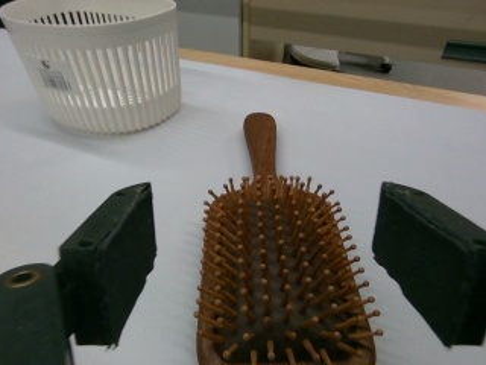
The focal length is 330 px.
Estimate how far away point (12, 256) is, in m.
0.208
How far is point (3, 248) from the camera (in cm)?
21.3
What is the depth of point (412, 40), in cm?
124.8
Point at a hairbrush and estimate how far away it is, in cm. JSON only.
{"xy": [283, 315], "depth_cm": 11.7}
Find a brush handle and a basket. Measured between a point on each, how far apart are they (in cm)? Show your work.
Brush handle: at (260, 126), depth ≈ 29.5 cm
Basket: at (96, 46), depth ≈ 25.7 cm
Offset across the image ≈ 14.3 cm
Depth offset = 29.5 − 25.7 = 3.8 cm
Straight-line distance = √(offset across the image² + depth offset²) = √(14.3² + 3.8²) = 14.8 cm
